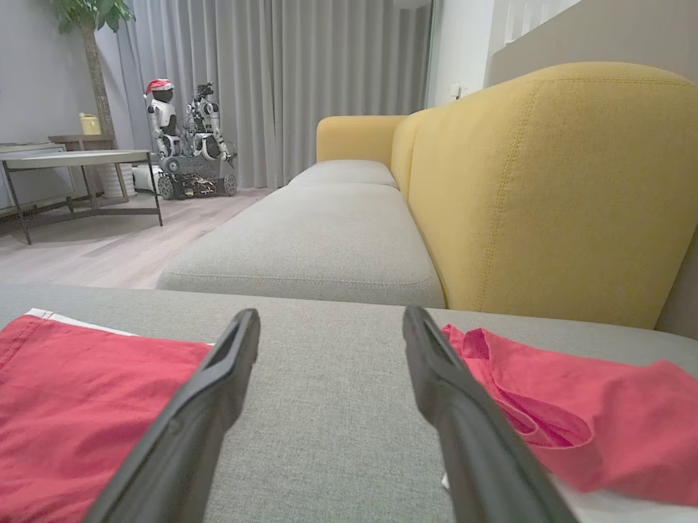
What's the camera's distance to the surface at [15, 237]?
I'd say 2.01 metres.
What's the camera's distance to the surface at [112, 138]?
I'd say 2.91 metres.
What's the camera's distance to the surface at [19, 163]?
I'd say 1.76 metres.
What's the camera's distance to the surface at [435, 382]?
I'd say 0.08 metres.
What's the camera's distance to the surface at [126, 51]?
I'd say 3.55 metres.
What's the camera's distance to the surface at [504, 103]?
I'd say 0.57 metres.
